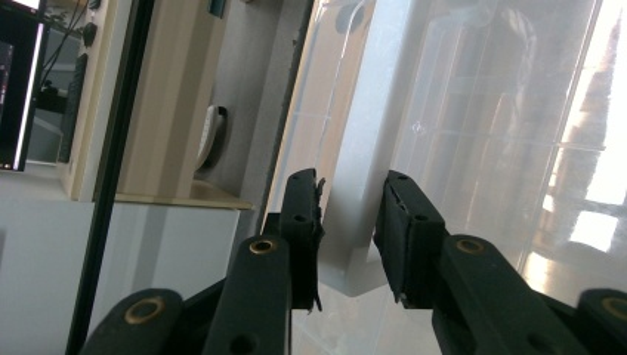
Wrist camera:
Depth to the point at [9, 147], please.
A. 7.8 feet B. 15.0 feet C. 4.1 feet
C

whether the point at [191, 77] is farther from the viewer than the point at [296, 22]
A. Yes B. No
B

hey which is further back, the point at [89, 151] or the point at [184, 194]
A. the point at [89, 151] B. the point at [184, 194]
B

Which one is more in the foreground, the point at [475, 290] or the point at [119, 120]?
A. the point at [119, 120] B. the point at [475, 290]
B

Based on this photo, what's the distance between the point at [296, 22] and the point at [475, 290]?
A. 2.6 feet B. 5.3 feet
B

how far is it the point at [184, 194] to the point at [9, 147]
A. 12.7 feet B. 7.1 feet C. 2.2 feet D. 4.0 feet
C

Give me the direct distance from the point at [119, 120] to the point at [89, 151].
A. 2.1 feet B. 1.1 feet
B

